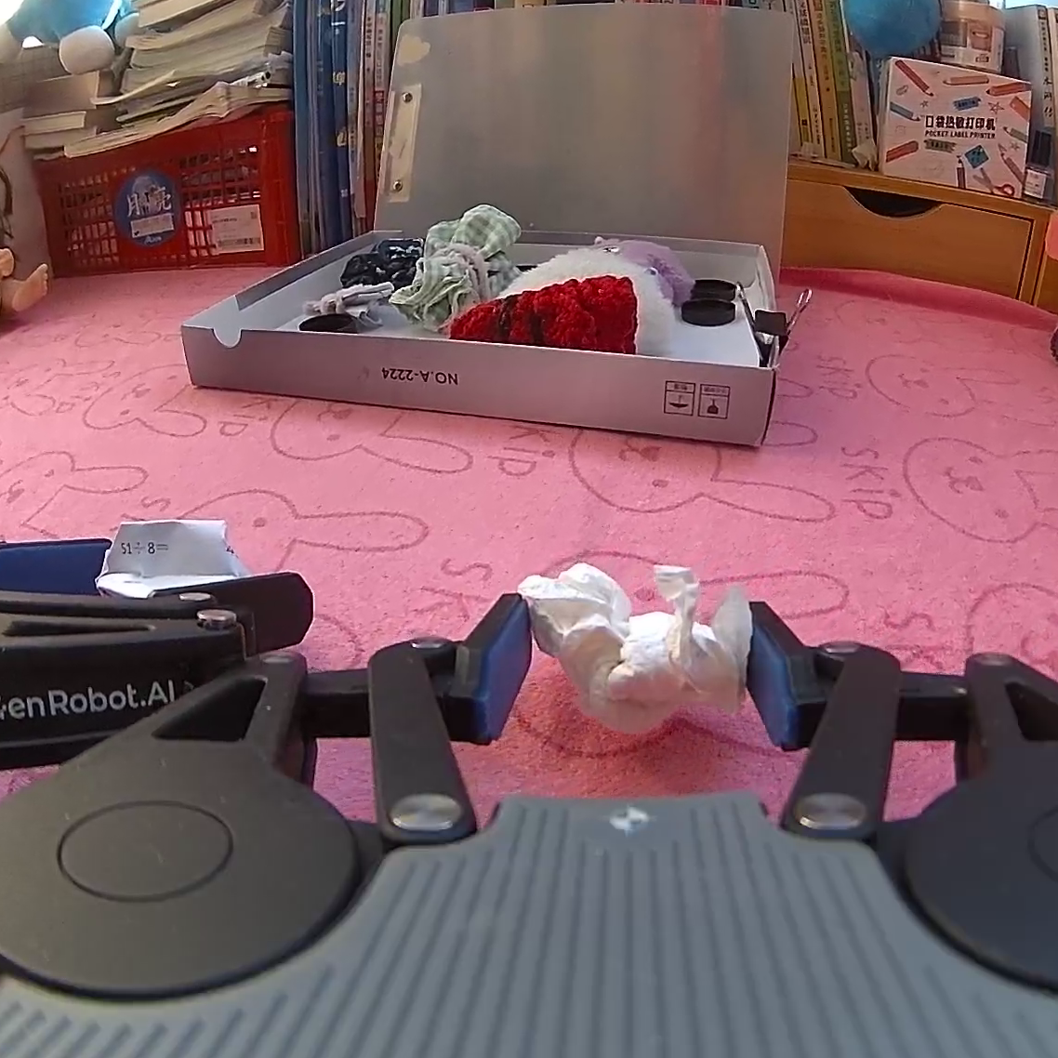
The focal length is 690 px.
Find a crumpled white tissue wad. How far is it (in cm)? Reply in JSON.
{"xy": [649, 654], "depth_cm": 12.1}
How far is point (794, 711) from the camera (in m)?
0.09
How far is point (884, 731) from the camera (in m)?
0.07
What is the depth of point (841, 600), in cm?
20.7
